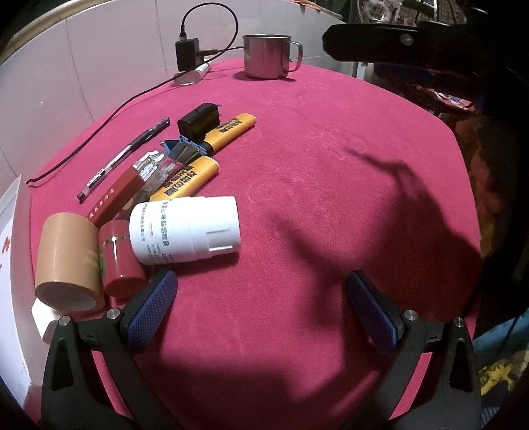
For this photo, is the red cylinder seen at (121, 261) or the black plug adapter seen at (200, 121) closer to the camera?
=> red cylinder
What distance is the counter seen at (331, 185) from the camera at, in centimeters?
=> 15.6
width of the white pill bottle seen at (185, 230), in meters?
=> 0.034
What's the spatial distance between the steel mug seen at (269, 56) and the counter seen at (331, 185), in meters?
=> 0.288
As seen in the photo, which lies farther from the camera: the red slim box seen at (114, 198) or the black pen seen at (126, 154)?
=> black pen
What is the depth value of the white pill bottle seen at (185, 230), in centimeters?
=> 9.5
